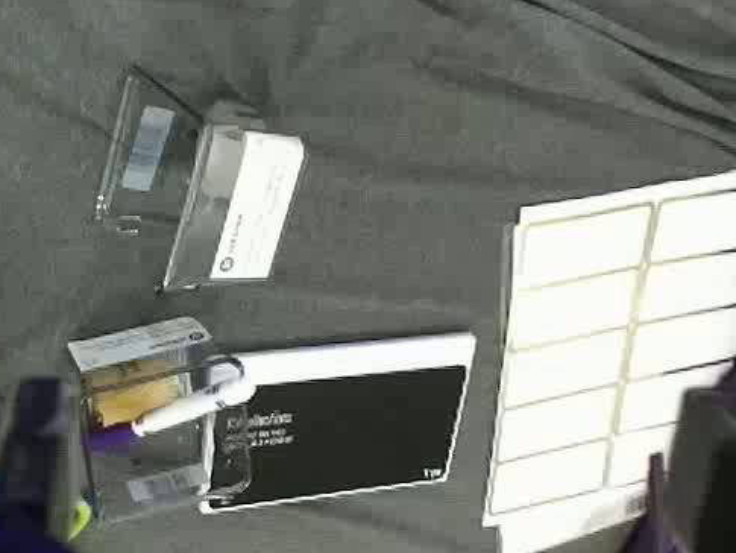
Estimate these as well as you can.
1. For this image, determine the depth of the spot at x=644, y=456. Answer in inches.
37.9
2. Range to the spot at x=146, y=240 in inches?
27.1
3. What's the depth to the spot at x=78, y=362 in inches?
26.6
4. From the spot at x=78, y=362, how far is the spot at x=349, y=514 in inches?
11.0
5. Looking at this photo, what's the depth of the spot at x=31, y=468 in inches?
4.9
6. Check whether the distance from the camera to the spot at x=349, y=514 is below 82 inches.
yes
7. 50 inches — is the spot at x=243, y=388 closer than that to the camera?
yes
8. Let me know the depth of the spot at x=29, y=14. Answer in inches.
23.5
